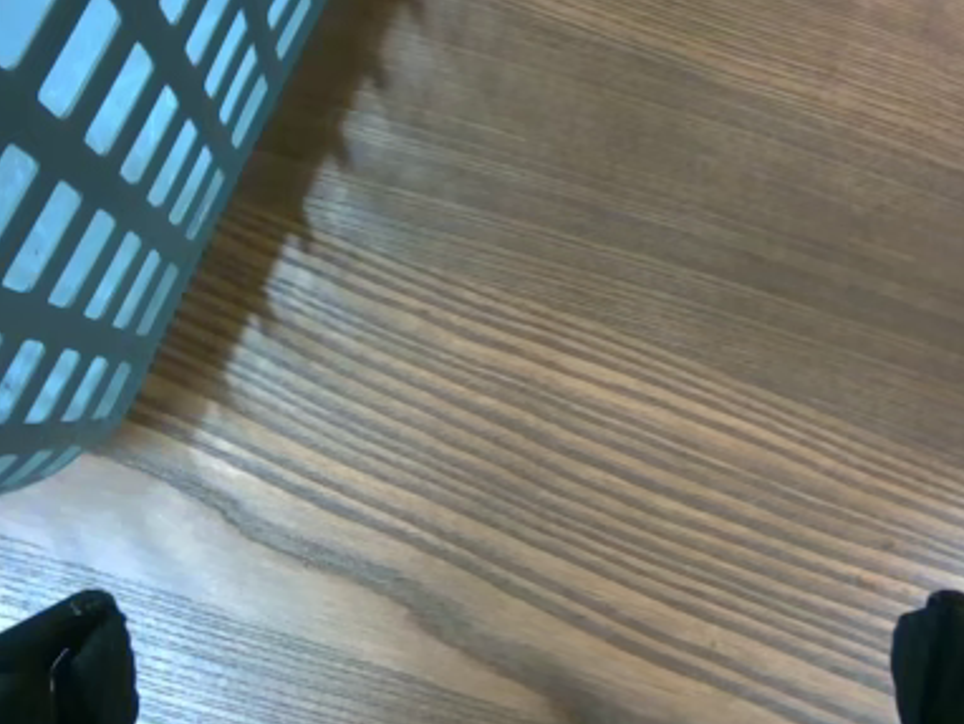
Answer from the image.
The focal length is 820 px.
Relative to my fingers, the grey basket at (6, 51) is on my left.
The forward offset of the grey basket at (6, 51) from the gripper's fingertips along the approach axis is 9cm.
